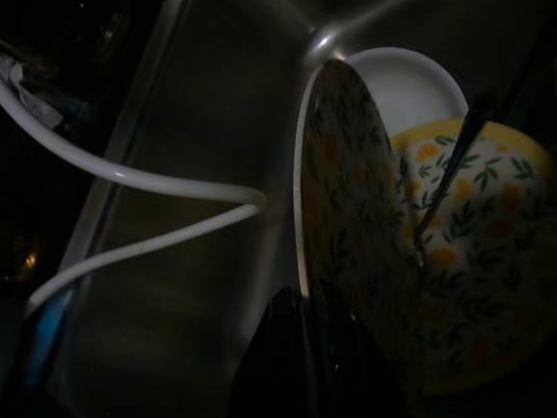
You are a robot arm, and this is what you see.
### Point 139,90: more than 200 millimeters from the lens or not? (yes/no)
Yes

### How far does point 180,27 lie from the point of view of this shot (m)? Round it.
0.40 meters or so.

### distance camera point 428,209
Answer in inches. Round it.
About 11 inches from the camera.

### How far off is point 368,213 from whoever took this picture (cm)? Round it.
The camera is 18 centimeters from point 368,213.

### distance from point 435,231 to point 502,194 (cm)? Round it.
Close to 5 centimeters.

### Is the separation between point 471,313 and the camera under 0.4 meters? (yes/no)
Yes

